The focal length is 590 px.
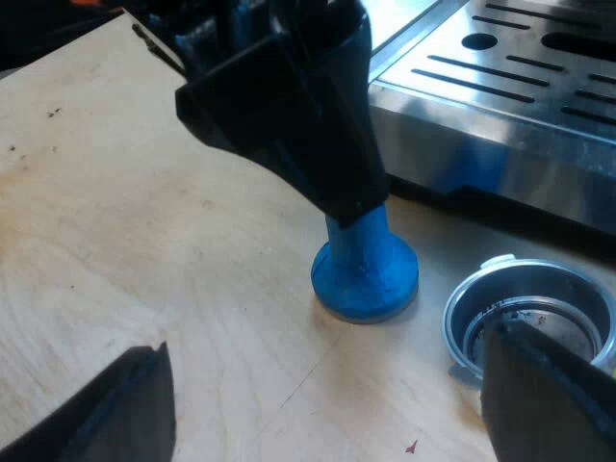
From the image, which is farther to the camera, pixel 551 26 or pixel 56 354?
pixel 551 26

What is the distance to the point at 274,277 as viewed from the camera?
29.9cm

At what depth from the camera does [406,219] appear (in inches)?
12.33

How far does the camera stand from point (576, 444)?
0.080 metres

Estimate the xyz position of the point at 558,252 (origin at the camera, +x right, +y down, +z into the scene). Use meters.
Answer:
(0.115, 0.005, 0.280)

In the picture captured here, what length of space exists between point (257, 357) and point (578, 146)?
16.6 centimetres

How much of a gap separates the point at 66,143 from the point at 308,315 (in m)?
0.250

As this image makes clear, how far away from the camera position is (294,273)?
29.8cm

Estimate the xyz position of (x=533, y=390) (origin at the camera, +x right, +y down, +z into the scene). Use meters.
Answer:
(0.033, 0.023, 0.090)

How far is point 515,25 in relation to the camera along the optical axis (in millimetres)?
325

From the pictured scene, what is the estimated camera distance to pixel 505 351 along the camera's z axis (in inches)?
3.89

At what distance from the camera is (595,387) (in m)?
0.080

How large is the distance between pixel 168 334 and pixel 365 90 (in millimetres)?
167

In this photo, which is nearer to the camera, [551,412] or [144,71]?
[551,412]

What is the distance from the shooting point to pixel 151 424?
0.325 ft

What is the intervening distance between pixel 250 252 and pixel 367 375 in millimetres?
100

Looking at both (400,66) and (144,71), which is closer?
(400,66)
